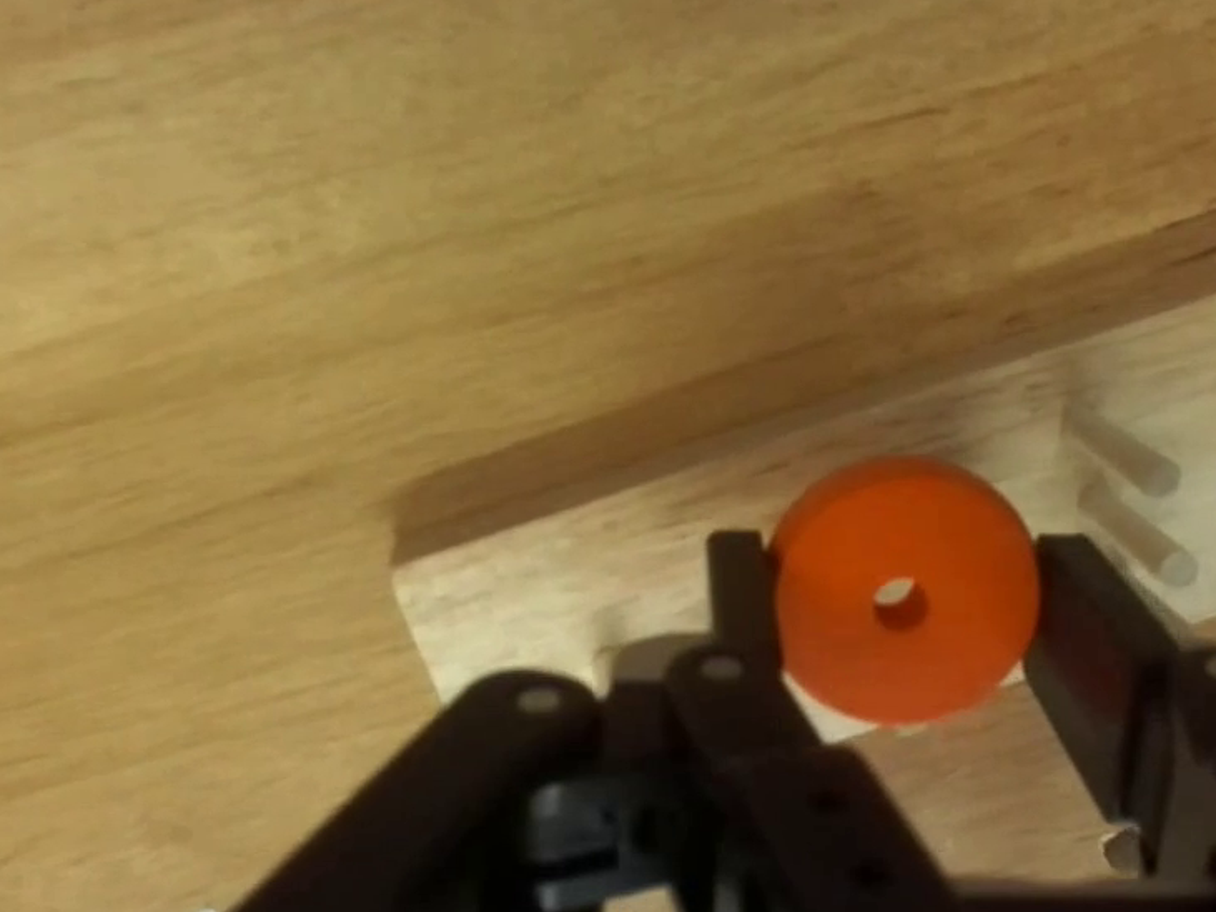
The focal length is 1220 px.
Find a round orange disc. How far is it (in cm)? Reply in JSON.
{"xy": [905, 671], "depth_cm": 15.8}
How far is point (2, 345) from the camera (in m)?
0.176
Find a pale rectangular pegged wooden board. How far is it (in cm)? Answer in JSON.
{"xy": [573, 583], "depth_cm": 19.0}
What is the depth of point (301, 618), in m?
0.195
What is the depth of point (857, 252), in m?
0.185
